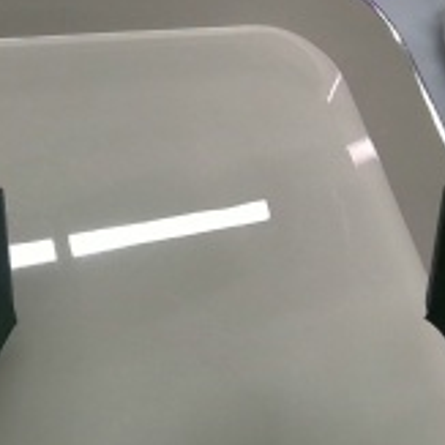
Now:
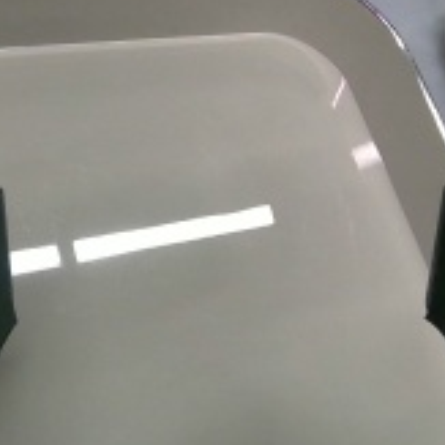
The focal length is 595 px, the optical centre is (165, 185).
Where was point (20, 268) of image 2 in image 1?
[17, 266]
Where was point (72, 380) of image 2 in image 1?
[61, 378]
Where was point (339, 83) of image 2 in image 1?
[335, 77]
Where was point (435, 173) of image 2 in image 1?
[431, 169]
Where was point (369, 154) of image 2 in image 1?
[365, 150]
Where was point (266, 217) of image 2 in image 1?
[262, 212]
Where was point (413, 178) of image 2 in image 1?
[412, 178]
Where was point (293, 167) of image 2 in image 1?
[288, 163]
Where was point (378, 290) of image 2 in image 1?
[372, 288]
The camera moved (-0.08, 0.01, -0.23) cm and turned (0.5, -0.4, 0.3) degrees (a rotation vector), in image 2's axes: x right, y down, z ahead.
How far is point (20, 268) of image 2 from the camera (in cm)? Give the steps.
Same point in image 1: (17, 266)
Lens distortion: small
Without the rotation = (17, 266) rotated by (-0.5, 0.4, -0.3) degrees = (22, 272)
Disparity in y = 272 − 268 = 4 px, too small to triangulate
Depth by eye ≈ 12.7 cm
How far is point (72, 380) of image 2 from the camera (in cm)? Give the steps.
Same point in image 1: (61, 378)
Lens distortion: small
Without the rotation = (61, 378) rotated by (-0.5, 0.4, -0.3) degrees = (66, 384)
Disparity in x = 66 − 72 = -6 px, too small to triangulate
Depth by eye ≈ 12.1 cm
